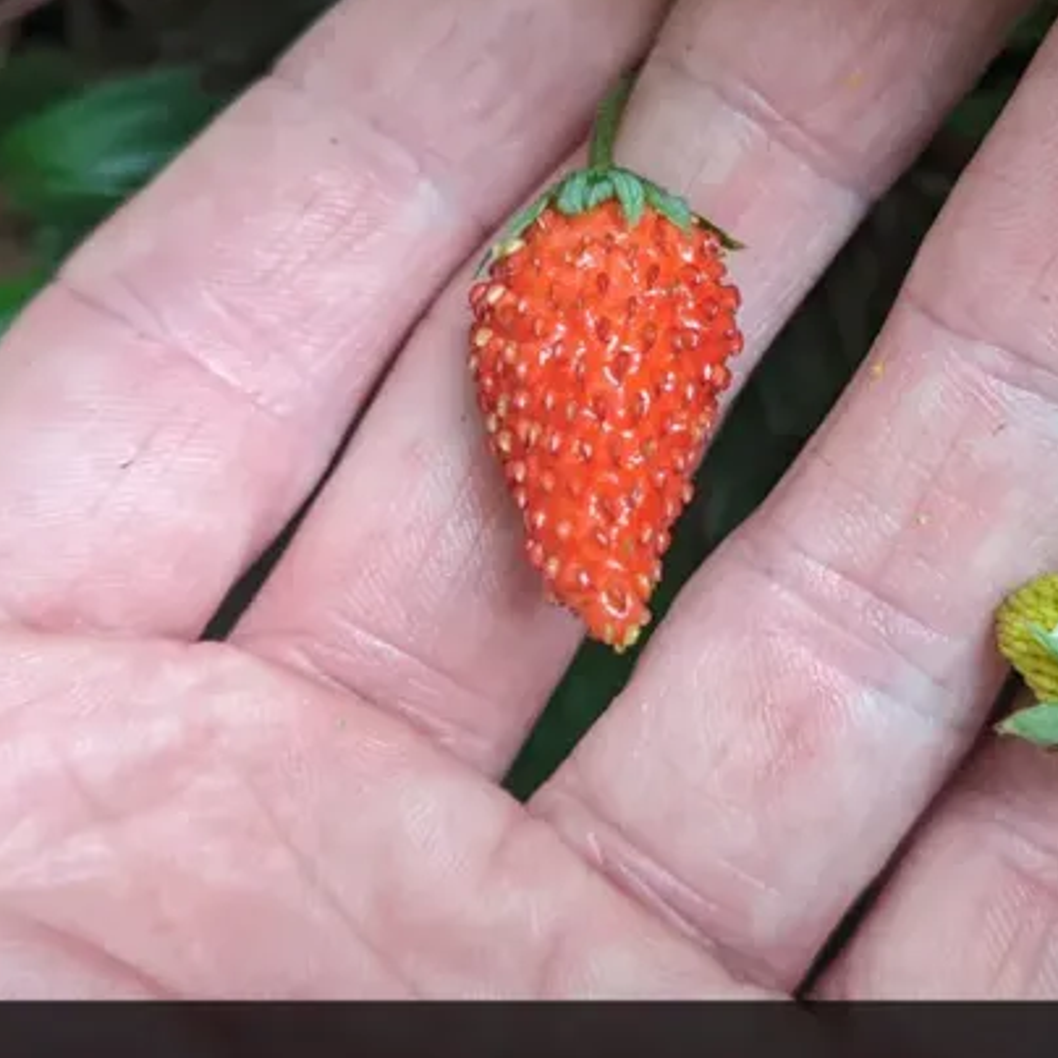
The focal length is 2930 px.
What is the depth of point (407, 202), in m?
0.21
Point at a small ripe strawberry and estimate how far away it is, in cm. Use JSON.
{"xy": [603, 381], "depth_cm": 19.0}
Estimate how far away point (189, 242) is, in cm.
21.2
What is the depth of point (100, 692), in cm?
20.5
